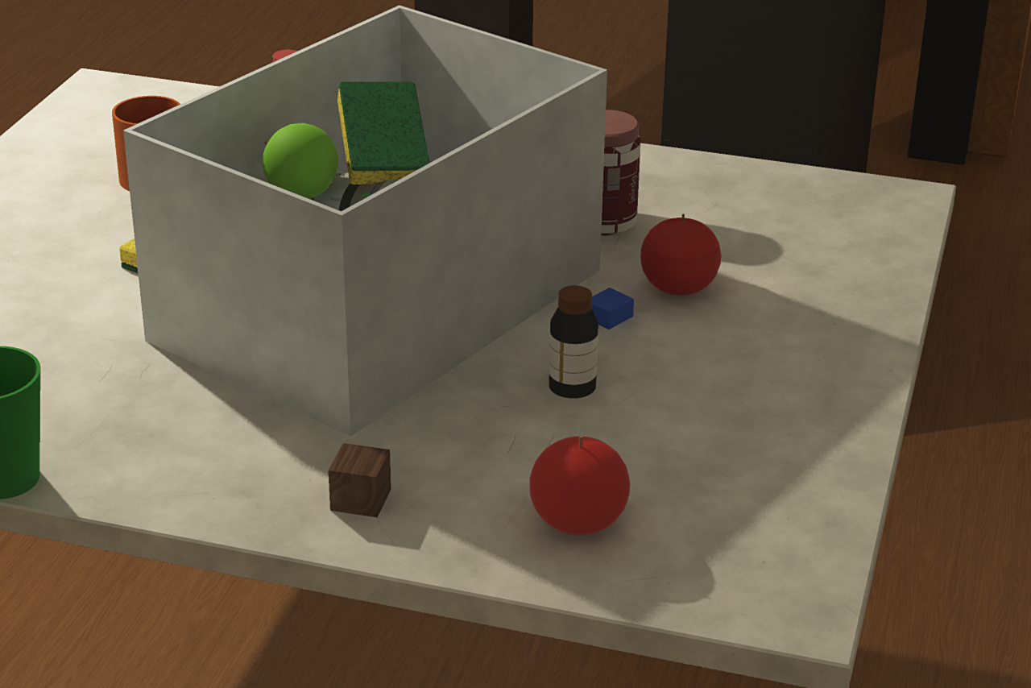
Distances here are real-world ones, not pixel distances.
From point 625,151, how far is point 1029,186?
6.724 ft

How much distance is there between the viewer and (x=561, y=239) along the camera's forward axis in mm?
1920

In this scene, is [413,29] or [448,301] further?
[413,29]

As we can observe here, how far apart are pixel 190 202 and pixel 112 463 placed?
0.240m

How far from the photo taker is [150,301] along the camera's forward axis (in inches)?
72.55

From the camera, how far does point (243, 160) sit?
1896 millimetres

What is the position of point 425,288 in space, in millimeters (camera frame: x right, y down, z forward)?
(-80, -49, 1759)

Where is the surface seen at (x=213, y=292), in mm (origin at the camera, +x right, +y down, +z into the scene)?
(-272, -47, 1777)

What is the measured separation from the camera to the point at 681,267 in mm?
1913

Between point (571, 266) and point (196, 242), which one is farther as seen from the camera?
point (571, 266)

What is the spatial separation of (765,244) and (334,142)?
0.457 metres

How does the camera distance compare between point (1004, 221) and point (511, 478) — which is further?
point (1004, 221)

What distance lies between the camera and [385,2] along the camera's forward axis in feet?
15.204

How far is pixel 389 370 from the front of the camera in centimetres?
175.6

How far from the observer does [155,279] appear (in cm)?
182.2

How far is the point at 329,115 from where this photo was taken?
1.978 meters

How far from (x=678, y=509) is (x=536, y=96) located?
49.7 centimetres
